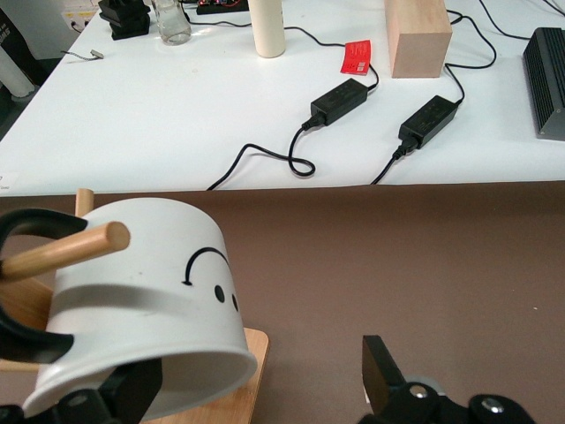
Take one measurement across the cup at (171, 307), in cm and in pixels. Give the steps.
Real size ≈ 7.7 cm
Endpoints: (51, 310), (238, 306)
Size in the image = √((238 − 51)² + (310 − 306)²) = 187 px
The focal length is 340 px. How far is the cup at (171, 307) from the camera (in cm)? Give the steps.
Distance from the camera = focal length × real size / size in the image = 340 × 7.7 / 187 = 14.0 cm
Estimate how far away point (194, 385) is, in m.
0.18
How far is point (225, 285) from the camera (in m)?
0.16
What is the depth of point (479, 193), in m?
0.50
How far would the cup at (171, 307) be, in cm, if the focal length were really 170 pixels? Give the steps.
Distance from the camera = focal length × real size / size in the image = 170 × 7.7 / 187 = 7.0 cm
